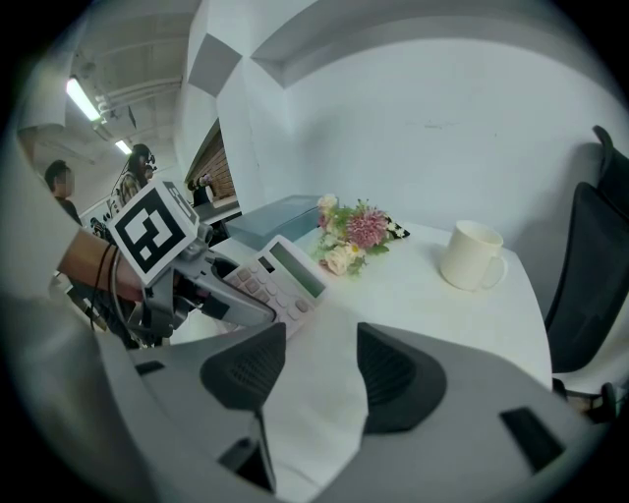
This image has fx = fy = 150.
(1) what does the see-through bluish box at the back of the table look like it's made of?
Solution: clear plastic or glass
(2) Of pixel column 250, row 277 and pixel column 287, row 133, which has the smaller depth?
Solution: Pixel column 250, row 277
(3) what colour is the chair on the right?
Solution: the chair on the right is black.
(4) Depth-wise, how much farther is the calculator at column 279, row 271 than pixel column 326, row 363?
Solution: 2.1 inches
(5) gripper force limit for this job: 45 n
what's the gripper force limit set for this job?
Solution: 45 n
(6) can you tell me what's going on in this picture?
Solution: a gripper is reaching over a white table with a mug, some flowers and a clear box on it, while another gripper with a marker cube holds a calculator on the left and people stand in the background.
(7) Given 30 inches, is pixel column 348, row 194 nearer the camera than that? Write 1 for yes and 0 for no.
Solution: 1
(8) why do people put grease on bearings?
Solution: grease cuts down friction and wear so the bearing turns smoothly and lasts longer.
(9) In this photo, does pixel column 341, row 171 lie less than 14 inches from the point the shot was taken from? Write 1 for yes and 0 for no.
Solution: 0
